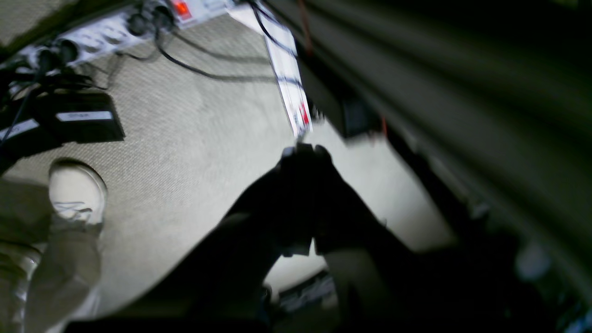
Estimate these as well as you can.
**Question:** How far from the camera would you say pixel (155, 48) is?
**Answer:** around 599 mm

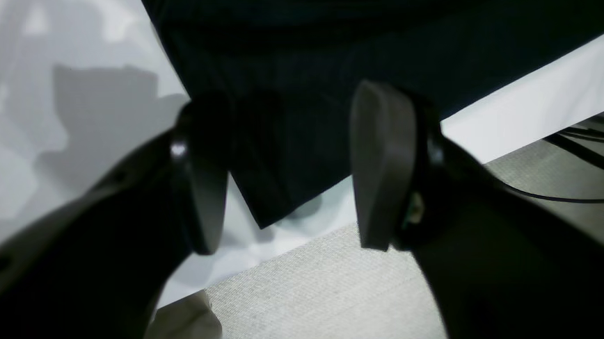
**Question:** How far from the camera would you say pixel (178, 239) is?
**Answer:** around 95 mm

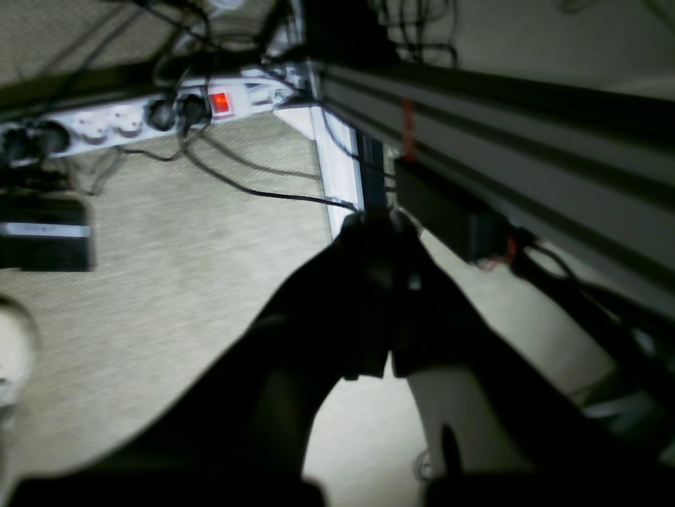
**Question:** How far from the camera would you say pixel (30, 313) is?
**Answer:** around 662 mm

